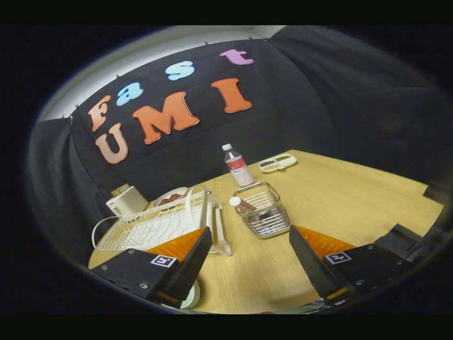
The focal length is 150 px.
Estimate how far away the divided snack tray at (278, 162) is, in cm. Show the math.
Actual size ≈ 15.7 cm
Opposite edges: (259, 169), (295, 157)
Size in pixels = √((295 - 259)² + (169 - 157)²) = 38 px
Distance from the camera = focal length × actual size / size in pixels = 150 × 15.7 / 38 = 62.0 cm
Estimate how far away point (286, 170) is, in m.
0.536
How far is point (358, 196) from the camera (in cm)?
25.0
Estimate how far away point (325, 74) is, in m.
0.571
